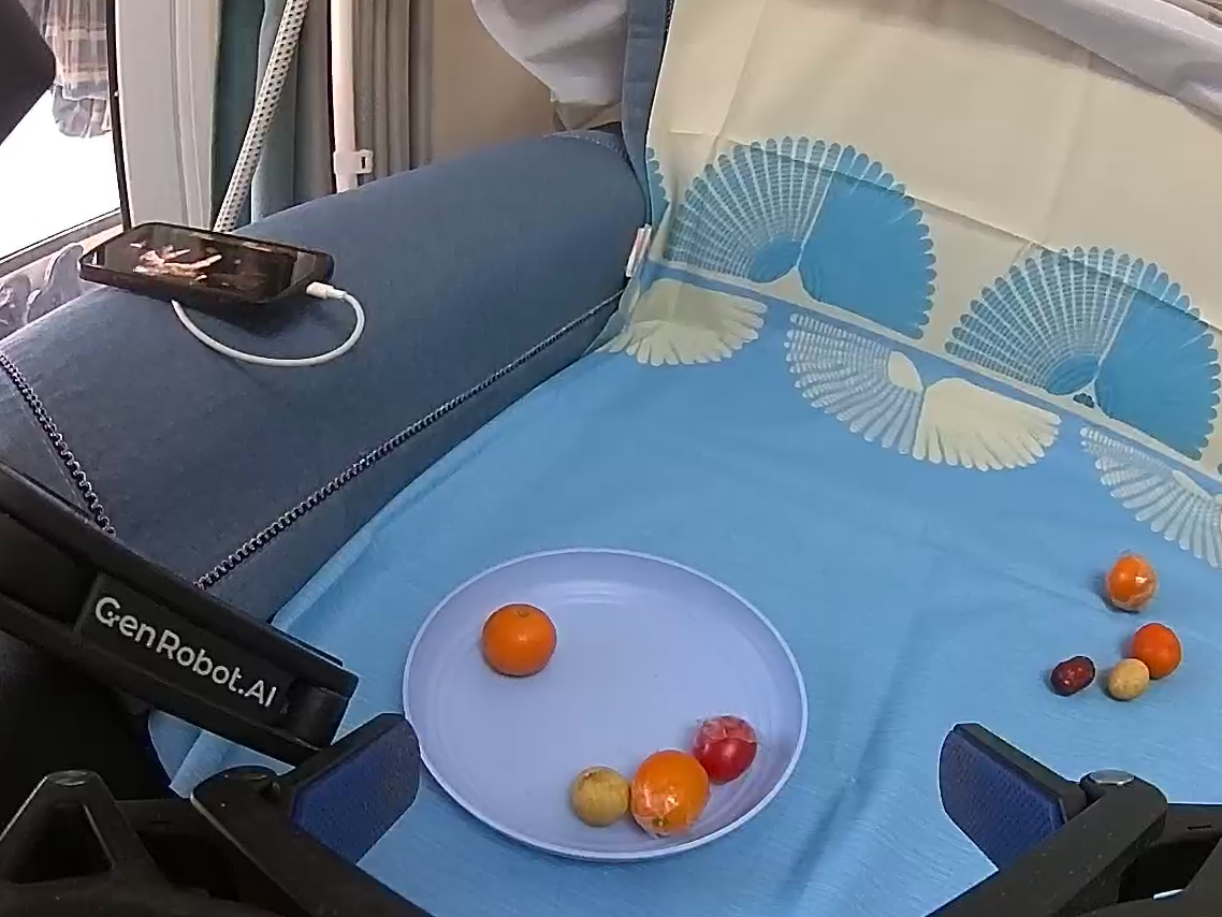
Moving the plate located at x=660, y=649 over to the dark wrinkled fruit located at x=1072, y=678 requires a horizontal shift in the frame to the right.
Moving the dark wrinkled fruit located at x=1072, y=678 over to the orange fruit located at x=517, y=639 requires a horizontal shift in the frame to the left.
